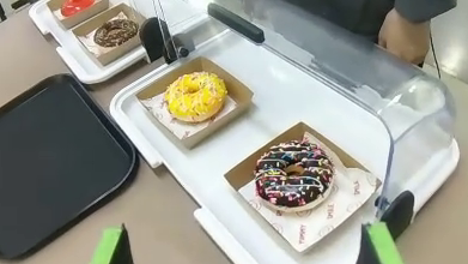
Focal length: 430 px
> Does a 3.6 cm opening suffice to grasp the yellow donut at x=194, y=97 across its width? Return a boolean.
false
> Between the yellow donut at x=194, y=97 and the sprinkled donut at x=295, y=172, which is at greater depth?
the yellow donut
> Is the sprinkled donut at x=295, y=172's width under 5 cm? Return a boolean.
false
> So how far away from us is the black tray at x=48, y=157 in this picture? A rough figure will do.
65 cm
